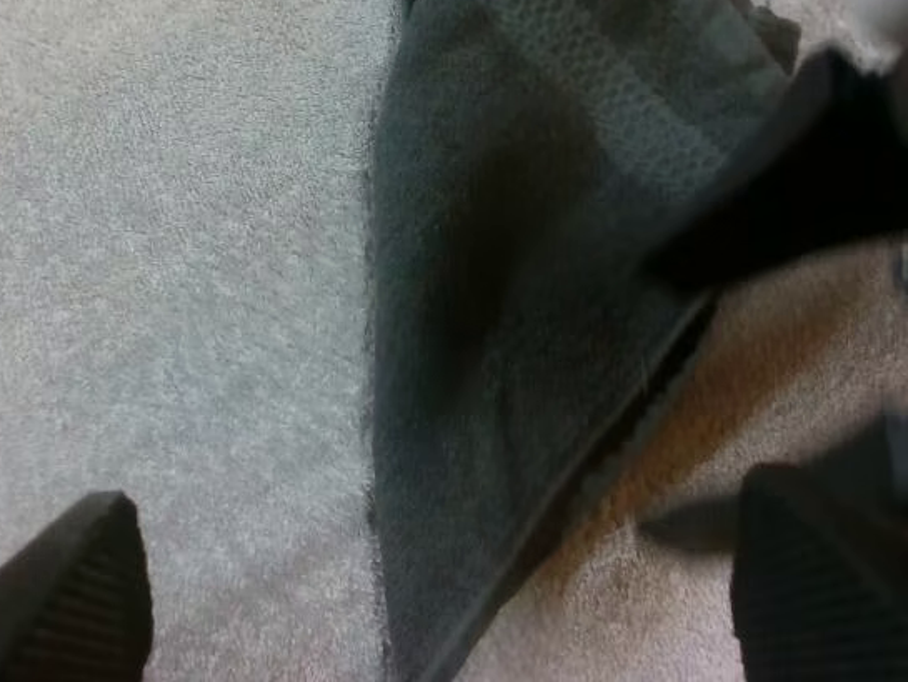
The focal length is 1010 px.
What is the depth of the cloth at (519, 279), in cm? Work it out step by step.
Physical span ≈ 12.0 cm
Edges: (374, 241), (700, 328)
Apparent span = √((700 - 374)² + (328 - 241)²) = 337 px
Depth = focal length × physical span / apparent span = 1010 × 12.0 / 337 = 36.0 cm
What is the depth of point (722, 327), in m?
0.365
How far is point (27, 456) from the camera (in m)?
0.339
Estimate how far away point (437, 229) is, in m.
0.355
